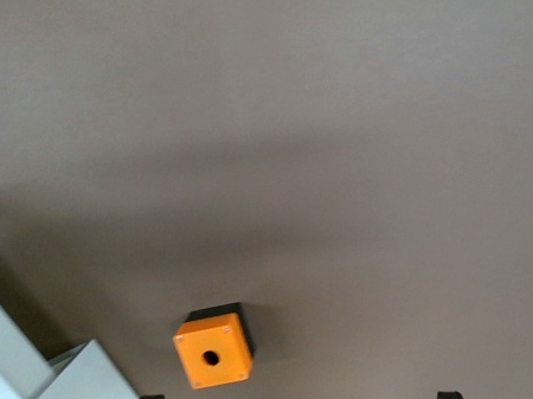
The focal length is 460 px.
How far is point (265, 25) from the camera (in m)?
0.495
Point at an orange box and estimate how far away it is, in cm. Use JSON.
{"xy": [212, 342], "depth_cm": 54.6}
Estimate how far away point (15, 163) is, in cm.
54.9
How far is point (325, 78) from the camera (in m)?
0.511
